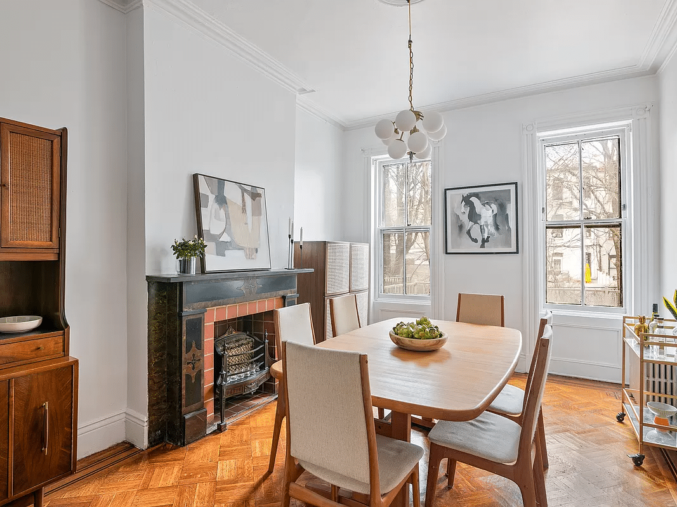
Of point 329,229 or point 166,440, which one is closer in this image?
point 166,440

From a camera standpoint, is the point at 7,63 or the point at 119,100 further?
the point at 119,100

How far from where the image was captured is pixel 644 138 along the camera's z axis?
12.3 feet

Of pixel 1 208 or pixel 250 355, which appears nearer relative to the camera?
pixel 1 208

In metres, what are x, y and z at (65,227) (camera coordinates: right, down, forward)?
(-1.40, -0.14, 1.99)

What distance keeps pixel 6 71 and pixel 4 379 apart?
162cm

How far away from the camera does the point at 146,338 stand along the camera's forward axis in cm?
255

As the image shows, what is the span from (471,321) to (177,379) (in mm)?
2239

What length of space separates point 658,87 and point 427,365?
148 inches

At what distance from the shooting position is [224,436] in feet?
8.94

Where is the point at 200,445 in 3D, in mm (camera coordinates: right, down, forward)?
(-908, 1268, 2576)

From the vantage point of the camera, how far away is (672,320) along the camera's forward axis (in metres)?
2.78

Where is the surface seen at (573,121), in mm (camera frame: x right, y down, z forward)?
(2377, -1342, 4048)

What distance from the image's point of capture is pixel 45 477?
72.5 inches

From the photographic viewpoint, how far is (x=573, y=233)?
4193mm

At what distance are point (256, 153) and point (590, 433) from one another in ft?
11.1

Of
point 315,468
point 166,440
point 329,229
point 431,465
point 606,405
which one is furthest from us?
point 329,229

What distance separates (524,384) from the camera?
3828 mm

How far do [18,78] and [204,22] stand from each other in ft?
4.25

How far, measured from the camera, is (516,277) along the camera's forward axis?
4290mm

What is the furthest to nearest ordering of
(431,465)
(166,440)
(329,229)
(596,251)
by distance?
(329,229) > (596,251) > (166,440) > (431,465)

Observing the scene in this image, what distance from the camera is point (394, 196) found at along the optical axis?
522cm

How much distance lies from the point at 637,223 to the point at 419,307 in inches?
91.8
